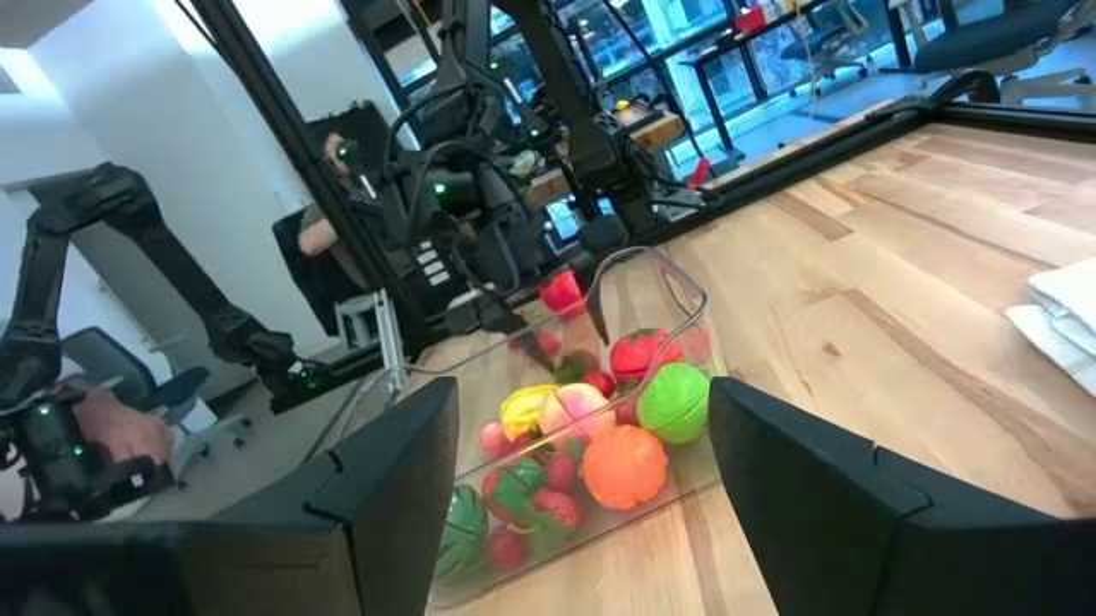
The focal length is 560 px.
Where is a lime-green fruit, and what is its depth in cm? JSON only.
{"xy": [672, 411], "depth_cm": 30.3}
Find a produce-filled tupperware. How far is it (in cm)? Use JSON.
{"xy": [584, 450], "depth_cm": 30.7}
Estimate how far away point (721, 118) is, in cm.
351.1
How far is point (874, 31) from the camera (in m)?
3.405
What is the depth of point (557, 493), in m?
0.316
